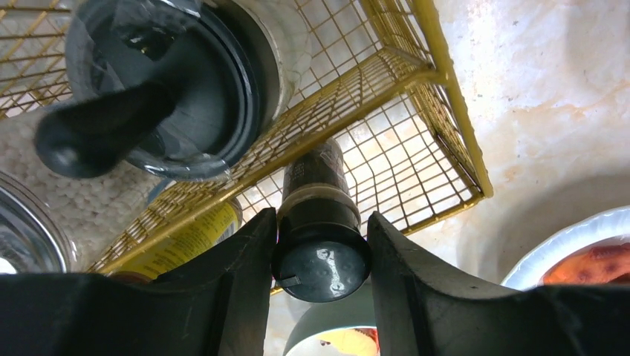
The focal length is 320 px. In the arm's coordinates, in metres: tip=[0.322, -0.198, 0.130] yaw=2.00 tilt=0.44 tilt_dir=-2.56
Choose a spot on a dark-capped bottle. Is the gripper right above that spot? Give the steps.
Dark-capped bottle: pixel (321, 261)
Going straight down, the gripper lands at: (320, 219)
Error right in the picture ≈ 0.003 m
Error up in the picture ≈ 0.001 m
Picture right, in the arm's axes = (cos(yaw), sin(yaw)) = (cos(2.00), sin(2.00)) = (-0.416, 0.909)
Picture up, in the arm's axes = (-sin(yaw), cos(yaw)) = (-0.909, -0.416)
Move = error right × picture right + error up × picture up = 0.003 × (-0.416, 0.909) + 0.001 × (-0.909, -0.416) = (-0.002, 0.002) m
Goal = tip + move = (0.322, -0.198) + (-0.002, 0.002) = (0.320, -0.196) m
Distance to move = √((-0.002)² + 0.002²) = 0.003 m
Lined up (within 0.02 m)? 0.003 < 0.02, so yes
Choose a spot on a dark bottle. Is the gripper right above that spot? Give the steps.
Dark bottle: pixel (319, 194)
Going straight down, the gripper lands at: (320, 219)
Error right in the picture ≈ -0.001 m
Error up in the picture ≈ 0.016 m
Picture right, in the arm's axes = (cos(yaw), sin(yaw)) = (cos(2.00), sin(2.00)) = (-0.416, 0.909)
Picture up, in the arm's axes = (-sin(yaw), cos(yaw)) = (-0.909, -0.416)
Move = error right × picture right + error up × picture up = -0.001 × (-0.416, 0.909) + 0.016 × (-0.909, -0.416) = (-0.014, -0.008) m
Goal = tip + move = (0.322, -0.198) + (-0.014, -0.008) = (0.308, -0.206) m
Distance to move = √((-0.014)² + (-0.008)²) = 0.016 m
Lined up (within 0.02 m)? 0.016 < 0.02, so yes
